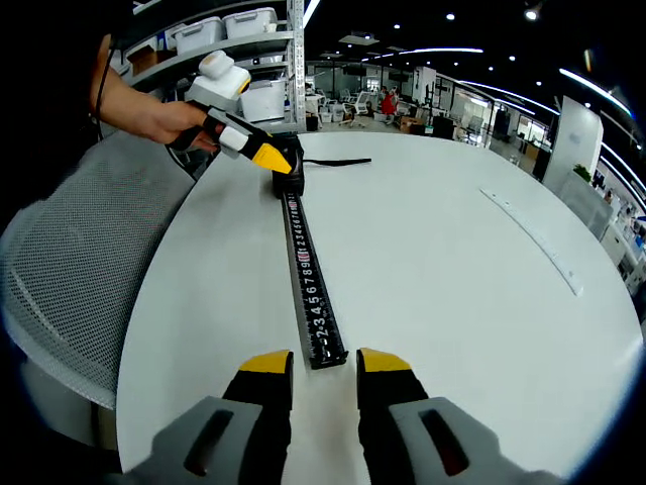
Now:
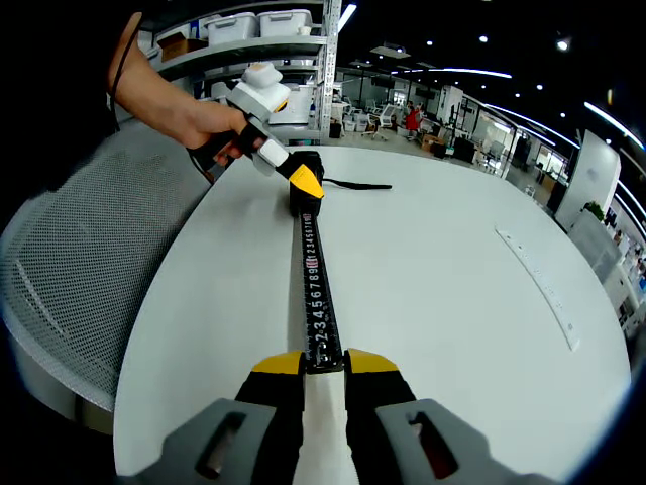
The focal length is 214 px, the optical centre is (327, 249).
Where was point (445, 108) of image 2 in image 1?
[420, 89]
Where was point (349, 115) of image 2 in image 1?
[325, 107]
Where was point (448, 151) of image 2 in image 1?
[427, 130]
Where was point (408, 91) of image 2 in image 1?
[380, 76]
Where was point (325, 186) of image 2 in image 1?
[305, 166]
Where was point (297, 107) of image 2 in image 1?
[271, 103]
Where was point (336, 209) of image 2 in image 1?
[319, 184]
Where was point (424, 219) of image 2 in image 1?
[407, 185]
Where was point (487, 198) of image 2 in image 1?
[469, 164]
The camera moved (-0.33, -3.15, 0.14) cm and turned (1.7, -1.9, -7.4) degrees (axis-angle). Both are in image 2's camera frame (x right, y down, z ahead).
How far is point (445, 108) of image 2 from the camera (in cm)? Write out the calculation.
Match in image 1: (420, 89)
Lens distortion: too large to triangulate
Depth ≈ 422.5 cm
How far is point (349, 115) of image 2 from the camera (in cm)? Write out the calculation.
Match in image 1: (325, 107)
Lens distortion: too large to triangulate
Depth ≈ 390.9 cm
